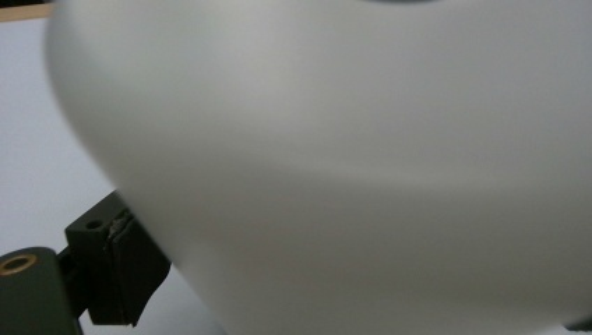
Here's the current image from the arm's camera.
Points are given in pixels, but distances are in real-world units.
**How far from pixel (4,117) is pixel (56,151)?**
About 5.9 cm.

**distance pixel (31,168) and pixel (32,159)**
About 0.7 cm.

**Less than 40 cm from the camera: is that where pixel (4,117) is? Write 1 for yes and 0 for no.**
1

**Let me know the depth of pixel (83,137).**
About 19.0 cm.

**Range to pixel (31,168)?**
About 17.6 cm.

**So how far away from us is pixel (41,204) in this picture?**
About 16.1 cm.

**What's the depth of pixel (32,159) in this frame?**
About 18.0 cm.

